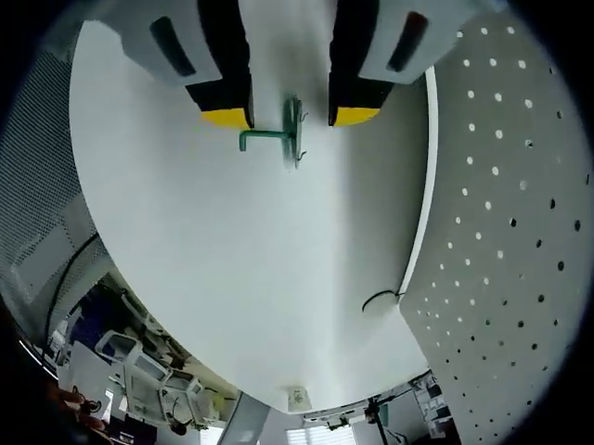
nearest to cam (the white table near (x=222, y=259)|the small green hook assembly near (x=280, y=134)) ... the small green hook assembly
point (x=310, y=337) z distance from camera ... 25.1 cm
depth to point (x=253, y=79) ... 10.6 cm
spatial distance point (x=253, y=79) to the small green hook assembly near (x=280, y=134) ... 4.5 cm
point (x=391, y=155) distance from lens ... 14.1 cm
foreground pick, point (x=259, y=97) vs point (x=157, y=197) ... point (x=259, y=97)
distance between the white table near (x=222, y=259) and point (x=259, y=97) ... 13.7 cm
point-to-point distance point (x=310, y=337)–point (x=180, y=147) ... 28.5 cm
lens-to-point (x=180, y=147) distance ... 12.0 cm
